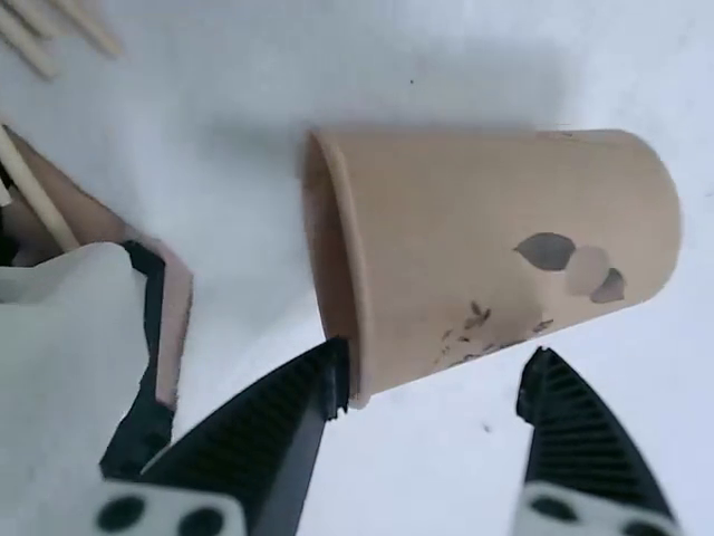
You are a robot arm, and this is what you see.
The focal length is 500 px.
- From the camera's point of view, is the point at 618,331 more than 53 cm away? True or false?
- False
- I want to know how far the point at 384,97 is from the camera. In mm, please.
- It's 172 mm away.
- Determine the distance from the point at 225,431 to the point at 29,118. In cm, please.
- Approximately 12.8 cm.
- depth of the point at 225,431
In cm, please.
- Approximately 9.8 cm.
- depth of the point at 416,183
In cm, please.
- I'd say 12.7 cm.
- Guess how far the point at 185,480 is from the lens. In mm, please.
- 86 mm from the camera.
